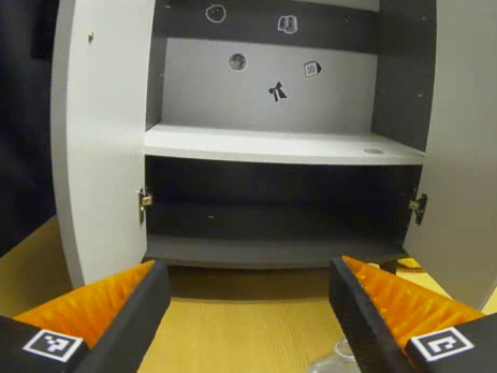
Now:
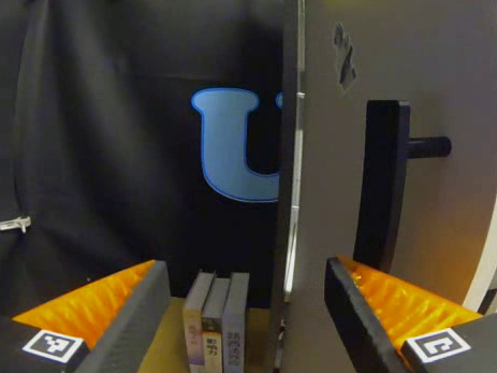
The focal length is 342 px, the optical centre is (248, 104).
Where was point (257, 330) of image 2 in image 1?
hidden
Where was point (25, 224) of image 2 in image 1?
out of view
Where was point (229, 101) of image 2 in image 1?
hidden
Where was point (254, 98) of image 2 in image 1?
hidden
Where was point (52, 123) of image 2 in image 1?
out of view
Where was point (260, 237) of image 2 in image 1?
hidden
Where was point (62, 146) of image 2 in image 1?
out of view
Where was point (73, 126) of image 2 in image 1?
out of view
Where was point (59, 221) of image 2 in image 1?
out of view
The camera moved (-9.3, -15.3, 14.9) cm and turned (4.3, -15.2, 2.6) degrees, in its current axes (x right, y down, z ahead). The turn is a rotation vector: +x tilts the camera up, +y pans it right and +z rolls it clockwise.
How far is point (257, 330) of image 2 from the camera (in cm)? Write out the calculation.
Match in image 1: hidden, so can't triangulate
Estimated depth: about 64.8 cm
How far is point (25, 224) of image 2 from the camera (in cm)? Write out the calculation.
Match in image 1: out of view, so can't triangulate
Estimated depth: about 72.4 cm
